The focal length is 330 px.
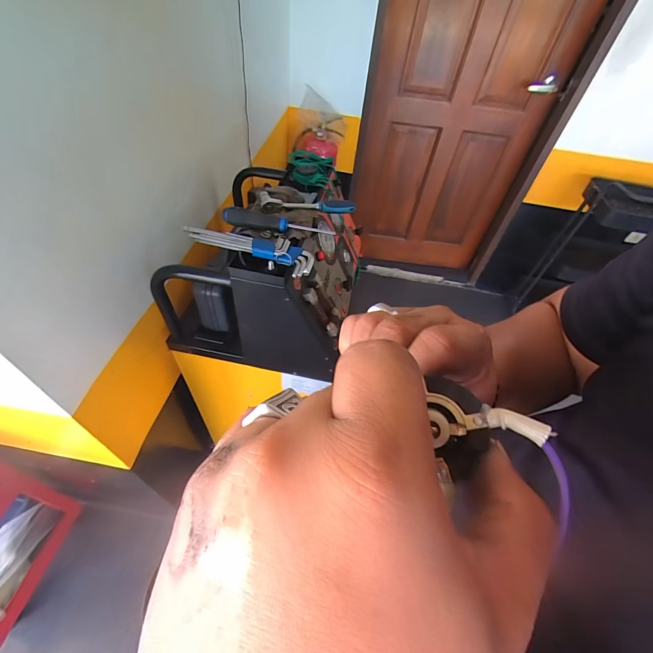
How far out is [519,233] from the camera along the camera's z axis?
1.833 m

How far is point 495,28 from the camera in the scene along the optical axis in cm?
141.2

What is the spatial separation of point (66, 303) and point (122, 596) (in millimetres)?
920

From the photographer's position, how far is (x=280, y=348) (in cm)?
64.1

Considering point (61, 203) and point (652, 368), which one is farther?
point (61, 203)

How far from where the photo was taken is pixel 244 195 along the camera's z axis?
110.4cm

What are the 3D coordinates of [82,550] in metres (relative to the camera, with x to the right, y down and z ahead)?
(-0.750, 0.689, 1.015)

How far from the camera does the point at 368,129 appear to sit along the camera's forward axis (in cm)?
141.3

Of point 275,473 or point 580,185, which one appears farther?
point 580,185

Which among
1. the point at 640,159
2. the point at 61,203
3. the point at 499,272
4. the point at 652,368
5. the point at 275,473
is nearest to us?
the point at 275,473

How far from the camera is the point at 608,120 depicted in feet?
4.379

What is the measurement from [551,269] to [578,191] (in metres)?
0.372

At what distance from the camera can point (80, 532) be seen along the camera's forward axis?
1025 millimetres

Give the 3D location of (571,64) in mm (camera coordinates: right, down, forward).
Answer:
(1101, -1176, 1479)

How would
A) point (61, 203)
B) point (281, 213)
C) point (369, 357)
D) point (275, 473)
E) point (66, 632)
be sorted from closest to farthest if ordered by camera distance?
point (275, 473) → point (369, 357) → point (281, 213) → point (61, 203) → point (66, 632)

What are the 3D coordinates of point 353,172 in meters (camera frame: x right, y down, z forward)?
(0.132, -0.742, 1.587)

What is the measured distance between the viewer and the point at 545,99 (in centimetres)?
140.8

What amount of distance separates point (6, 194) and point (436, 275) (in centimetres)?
187.6

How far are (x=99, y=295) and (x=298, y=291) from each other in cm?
54.8

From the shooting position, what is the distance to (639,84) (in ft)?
4.092

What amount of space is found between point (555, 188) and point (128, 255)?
69.28 inches

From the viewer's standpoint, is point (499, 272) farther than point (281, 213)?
Yes

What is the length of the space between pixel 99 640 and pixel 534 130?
97.53 inches
